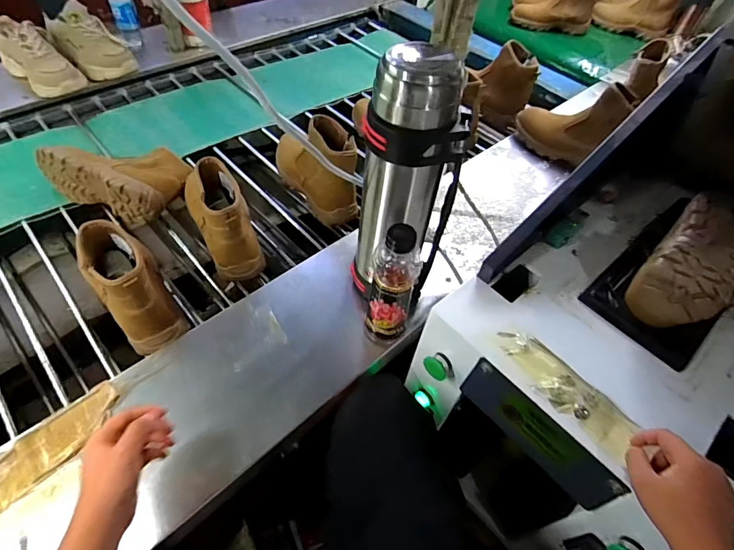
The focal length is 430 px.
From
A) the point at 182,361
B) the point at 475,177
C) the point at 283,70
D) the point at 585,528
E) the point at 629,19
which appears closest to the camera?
the point at 585,528

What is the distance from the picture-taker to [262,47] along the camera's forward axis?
4.516 feet

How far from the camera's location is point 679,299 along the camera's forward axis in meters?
0.52

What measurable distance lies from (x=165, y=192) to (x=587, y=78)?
1.42 meters

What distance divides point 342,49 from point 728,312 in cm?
129.2

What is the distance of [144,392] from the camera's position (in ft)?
2.02

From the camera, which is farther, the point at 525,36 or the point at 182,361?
the point at 525,36

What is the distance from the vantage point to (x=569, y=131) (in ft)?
3.42

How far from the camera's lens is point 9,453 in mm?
554

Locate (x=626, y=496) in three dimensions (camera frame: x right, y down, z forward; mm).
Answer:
(291, 249, 481)

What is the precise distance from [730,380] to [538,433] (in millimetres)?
269

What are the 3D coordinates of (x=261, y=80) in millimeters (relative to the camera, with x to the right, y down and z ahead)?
(-314, -578, 1267)

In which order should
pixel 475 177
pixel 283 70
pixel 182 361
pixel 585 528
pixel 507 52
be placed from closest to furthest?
pixel 585 528 < pixel 182 361 < pixel 475 177 < pixel 507 52 < pixel 283 70

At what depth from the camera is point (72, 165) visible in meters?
0.82

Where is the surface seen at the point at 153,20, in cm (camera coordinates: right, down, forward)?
(-62.0, -74.0, 123.5)

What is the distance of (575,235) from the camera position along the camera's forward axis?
68.7 cm

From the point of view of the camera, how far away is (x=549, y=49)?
162.0 centimetres

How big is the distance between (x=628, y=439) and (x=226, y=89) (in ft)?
3.94

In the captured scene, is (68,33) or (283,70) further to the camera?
(283,70)

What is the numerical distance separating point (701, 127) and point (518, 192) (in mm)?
359

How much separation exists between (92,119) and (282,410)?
36.97 inches

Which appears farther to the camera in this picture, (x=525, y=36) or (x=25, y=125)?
(x=525, y=36)

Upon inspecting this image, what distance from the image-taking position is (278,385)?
25.42 inches
